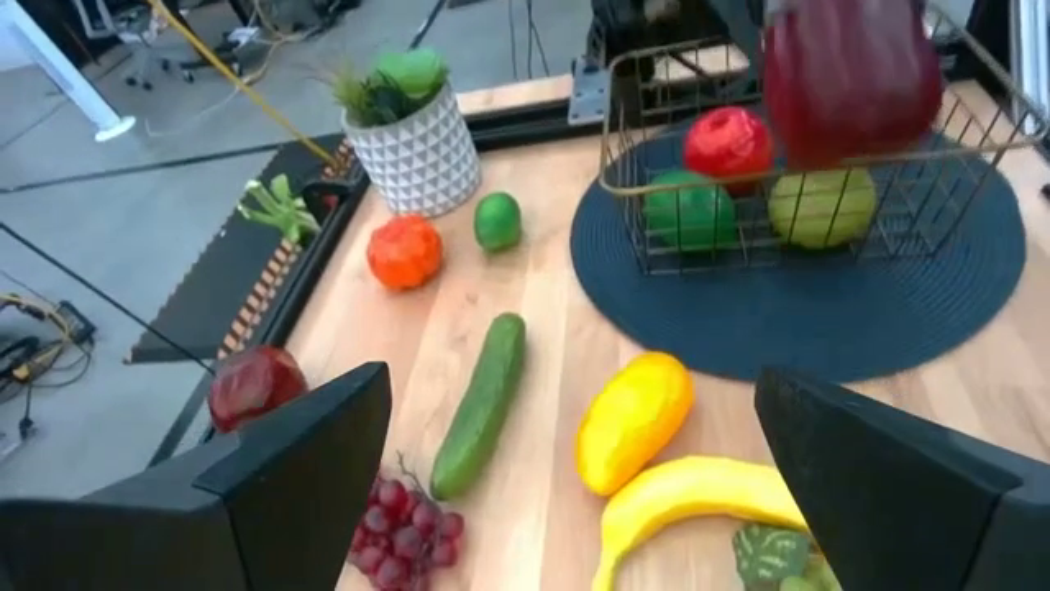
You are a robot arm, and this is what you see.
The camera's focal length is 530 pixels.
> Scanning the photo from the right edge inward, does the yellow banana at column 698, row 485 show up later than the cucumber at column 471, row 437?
no
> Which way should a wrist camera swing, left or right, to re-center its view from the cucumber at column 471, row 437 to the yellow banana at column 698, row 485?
right
